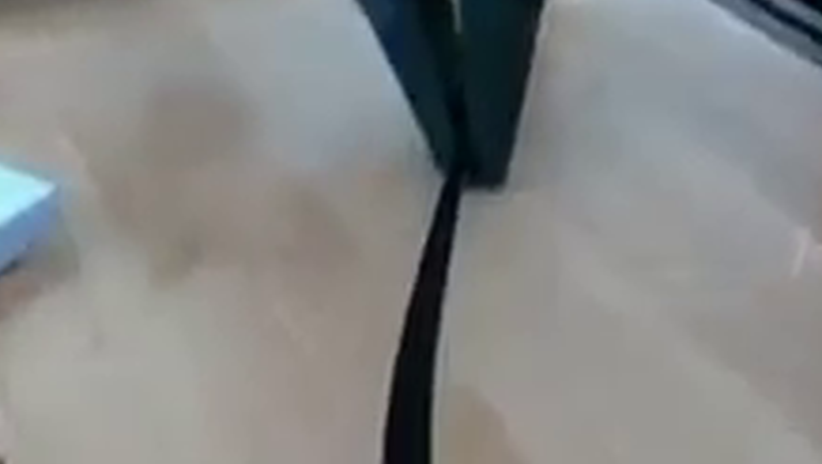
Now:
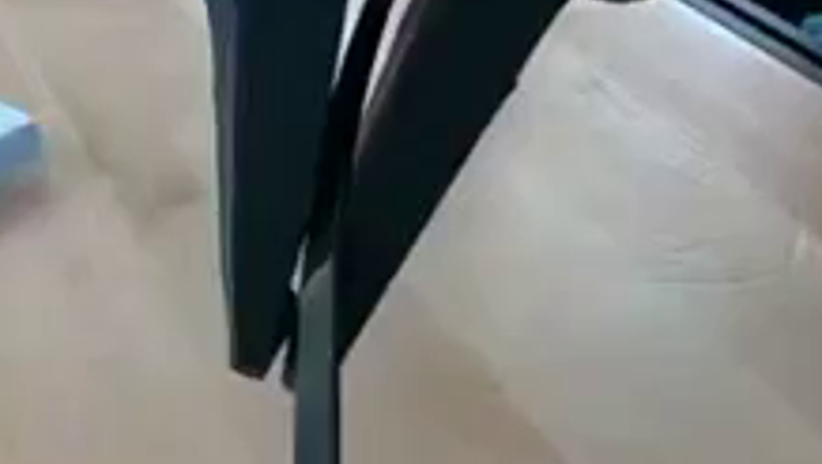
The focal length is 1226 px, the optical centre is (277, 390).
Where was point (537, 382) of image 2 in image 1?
[537, 421]
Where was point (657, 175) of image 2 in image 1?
[661, 187]
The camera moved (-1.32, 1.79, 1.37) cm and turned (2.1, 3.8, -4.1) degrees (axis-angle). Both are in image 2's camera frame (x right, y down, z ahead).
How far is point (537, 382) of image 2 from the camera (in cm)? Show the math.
Match in image 1: (537, 421)
Lens distortion: small
Corrected for the turn = (537, 421) rotated by (-2.1, -3.8, 4.1) degrees = (449, 481)
Parallax in y = 481 - 382 = 99 px
Pixels from centre = 481 - 390 = 91 px
Depth = (focal length · move down - pixels from centre · move ahead) / parallax = (1226 · 1.79 - 91 · 1.37) / 99 = (2194.54 - 124.67) / 99 = 2069.87 / 99 = 20.9 cm
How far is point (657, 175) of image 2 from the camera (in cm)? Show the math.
Match in image 1: (661, 187)
Lens distortion: small
Corrected for the turn = (661, 187) rotated by (-2.1, -3.8, 4.1) degrees = (583, 261)
Parallax in y = 261 - 175 = 86 px
Pixels from centre = 261 - 390 = -129 px
Depth = (focal length · move down - pixels from centre · move ahead) / parallax = (1226 · 1.79 - (-129) · 1.37) / 86 = (2194.54 - (-176.73)) / 86 = 2371.27 / 86 = 27.6 cm
